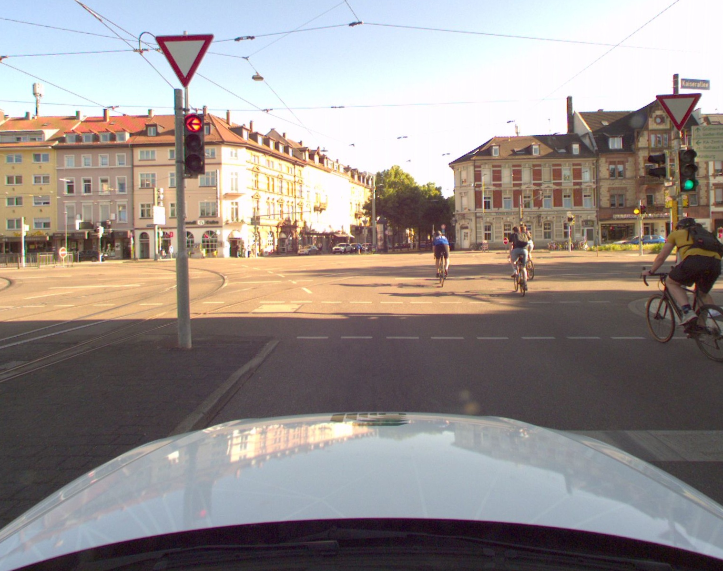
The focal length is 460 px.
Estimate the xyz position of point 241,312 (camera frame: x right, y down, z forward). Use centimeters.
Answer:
(-241, 51, 944)

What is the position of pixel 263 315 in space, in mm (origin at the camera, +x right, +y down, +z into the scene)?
(-1872, 544, 8949)

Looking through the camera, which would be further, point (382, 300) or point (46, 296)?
point (46, 296)

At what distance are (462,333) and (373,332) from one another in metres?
1.41

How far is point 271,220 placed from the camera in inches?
2599

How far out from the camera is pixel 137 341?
698 cm

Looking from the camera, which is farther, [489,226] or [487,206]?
[487,206]

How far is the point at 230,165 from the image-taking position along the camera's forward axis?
57204 millimetres

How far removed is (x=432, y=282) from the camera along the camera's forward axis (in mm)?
15322

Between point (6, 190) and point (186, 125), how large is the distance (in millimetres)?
67471

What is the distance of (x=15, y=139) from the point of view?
57552 mm

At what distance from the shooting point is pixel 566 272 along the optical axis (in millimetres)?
18460

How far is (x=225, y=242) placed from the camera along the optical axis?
57618mm

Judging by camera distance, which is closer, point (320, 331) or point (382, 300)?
point (320, 331)

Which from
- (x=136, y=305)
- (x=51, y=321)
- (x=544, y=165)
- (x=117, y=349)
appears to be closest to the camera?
(x=117, y=349)

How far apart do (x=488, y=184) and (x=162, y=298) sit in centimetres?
5022

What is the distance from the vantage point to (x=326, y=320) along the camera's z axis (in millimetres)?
8648

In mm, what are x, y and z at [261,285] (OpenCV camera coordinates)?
(-3240, -33, 15131)

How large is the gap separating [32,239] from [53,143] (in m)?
12.1

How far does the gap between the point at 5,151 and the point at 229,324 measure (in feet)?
221

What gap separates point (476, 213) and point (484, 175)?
15.7ft

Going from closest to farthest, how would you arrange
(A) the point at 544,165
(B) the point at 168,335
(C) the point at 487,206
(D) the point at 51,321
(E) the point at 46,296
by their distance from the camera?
(B) the point at 168,335 < (D) the point at 51,321 < (E) the point at 46,296 < (A) the point at 544,165 < (C) the point at 487,206

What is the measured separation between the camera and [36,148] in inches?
2223
